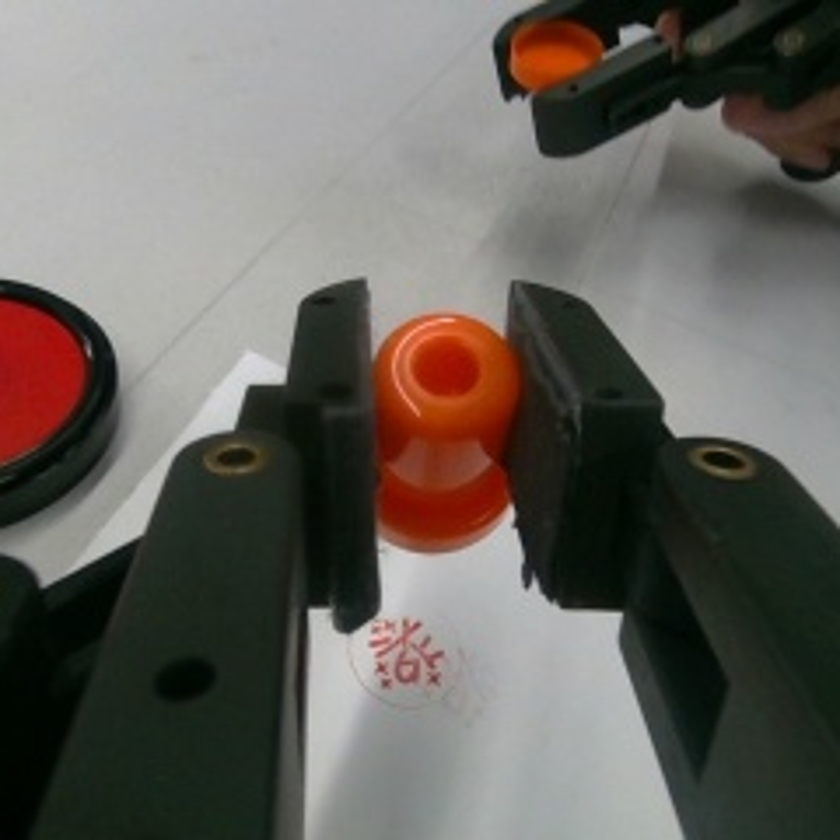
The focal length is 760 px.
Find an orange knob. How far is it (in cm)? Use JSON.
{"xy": [442, 362], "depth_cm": 9.8}
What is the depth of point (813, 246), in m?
0.295
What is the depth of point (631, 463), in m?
0.080
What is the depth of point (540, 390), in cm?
8.9
